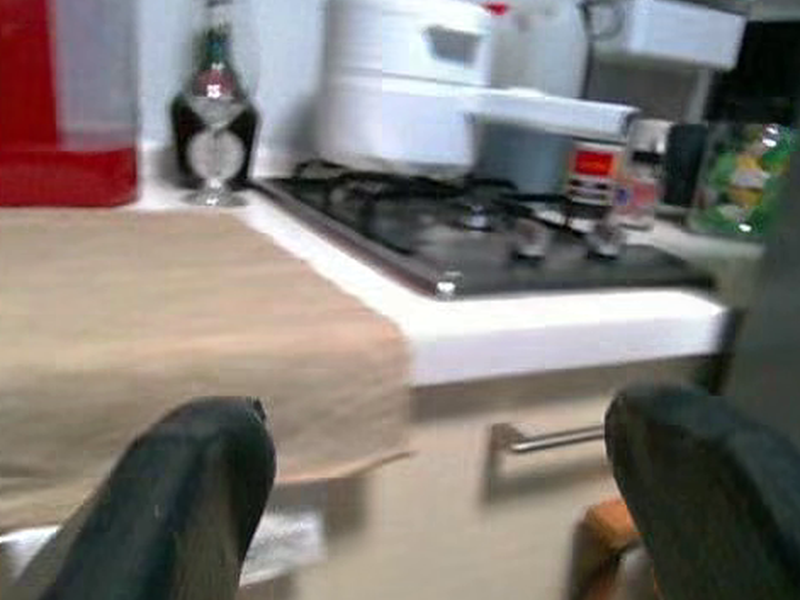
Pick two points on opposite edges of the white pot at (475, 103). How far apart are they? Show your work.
Actual span ~ 15.6 cm
Edge pixels: (470, 165), (485, 11)
Apparent span = sqrt((485 - 470)**2 + (165 - 11)**2) = 155 px
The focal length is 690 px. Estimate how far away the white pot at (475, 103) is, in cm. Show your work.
Distance from the camera = focal length * actual span / apparent span = 690 * 15.6 / 155 = 69.4 cm
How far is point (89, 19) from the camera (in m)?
0.58
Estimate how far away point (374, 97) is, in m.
0.71
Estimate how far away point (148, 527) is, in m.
0.06
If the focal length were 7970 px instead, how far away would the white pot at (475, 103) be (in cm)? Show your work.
Distance from the camera = focal length * actual span / apparent span = 7970 * 15.6 / 155 = 802.1 cm
